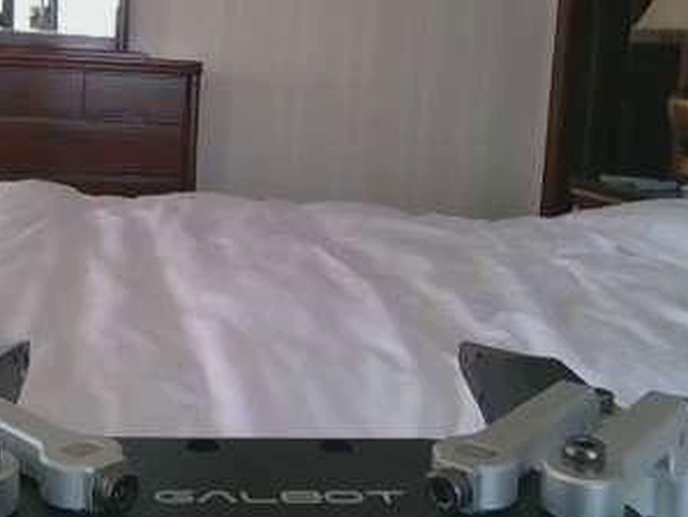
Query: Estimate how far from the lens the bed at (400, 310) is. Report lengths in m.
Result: 0.94 m
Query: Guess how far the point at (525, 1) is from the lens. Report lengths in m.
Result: 3.83 m
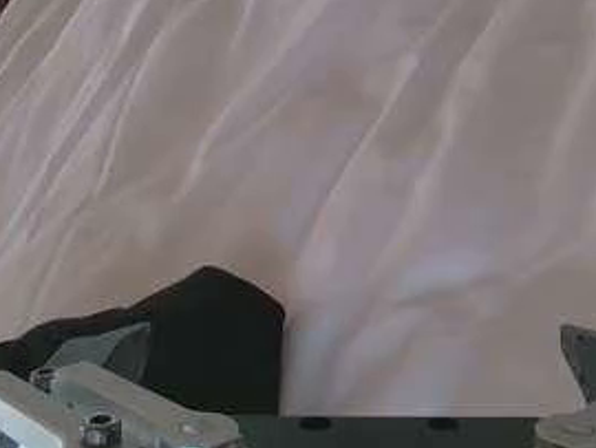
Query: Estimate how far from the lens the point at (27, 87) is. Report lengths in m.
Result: 0.86 m
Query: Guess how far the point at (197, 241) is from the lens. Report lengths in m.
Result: 0.43 m
